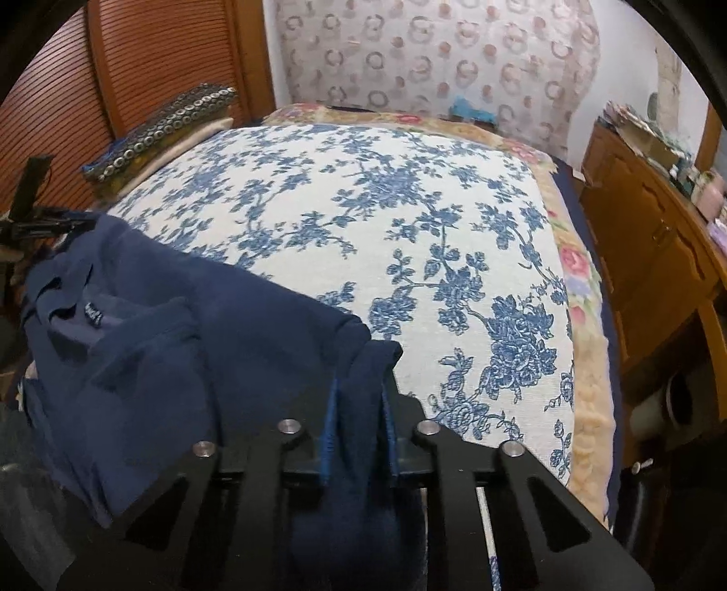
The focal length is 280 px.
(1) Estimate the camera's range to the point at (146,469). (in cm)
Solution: 8.4cm.
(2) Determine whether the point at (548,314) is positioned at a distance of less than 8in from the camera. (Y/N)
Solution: Y
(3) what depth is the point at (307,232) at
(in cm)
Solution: Close to 20.4cm.
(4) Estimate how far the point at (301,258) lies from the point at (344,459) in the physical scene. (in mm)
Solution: Around 132mm, point to point.
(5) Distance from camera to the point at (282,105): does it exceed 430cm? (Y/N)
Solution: N
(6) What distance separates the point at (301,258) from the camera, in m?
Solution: 0.188m or so.
